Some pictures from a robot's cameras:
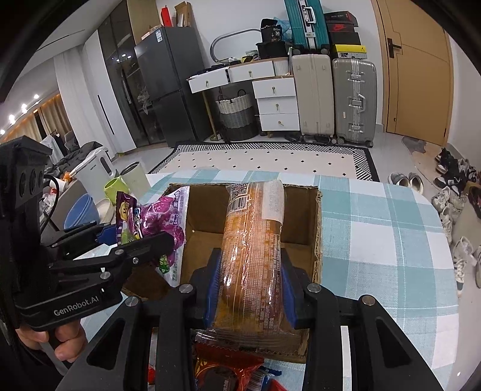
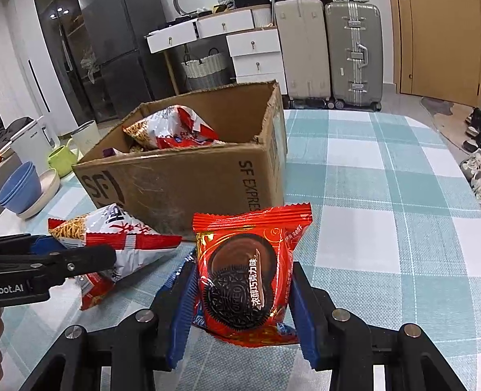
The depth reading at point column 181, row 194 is 0.22 m.
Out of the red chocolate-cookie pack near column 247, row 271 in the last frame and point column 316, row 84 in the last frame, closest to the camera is the red chocolate-cookie pack near column 247, row 271 in the last frame.
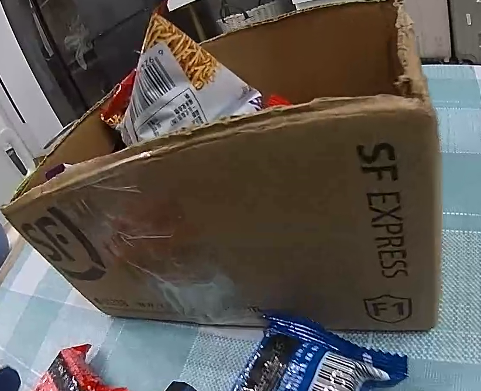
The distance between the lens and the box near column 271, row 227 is 0.13 m.
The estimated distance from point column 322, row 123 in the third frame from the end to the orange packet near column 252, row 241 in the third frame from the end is 1.73 m.
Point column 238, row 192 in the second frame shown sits 0.20 m from the camera.
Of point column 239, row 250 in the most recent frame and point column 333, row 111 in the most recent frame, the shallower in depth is point column 333, row 111 in the most recent frame.
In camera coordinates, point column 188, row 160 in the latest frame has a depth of 0.12 m.
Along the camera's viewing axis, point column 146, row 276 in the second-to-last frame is 0.25 m out.
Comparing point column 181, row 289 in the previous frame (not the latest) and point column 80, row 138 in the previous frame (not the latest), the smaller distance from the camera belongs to point column 181, row 289 in the previous frame (not the latest).
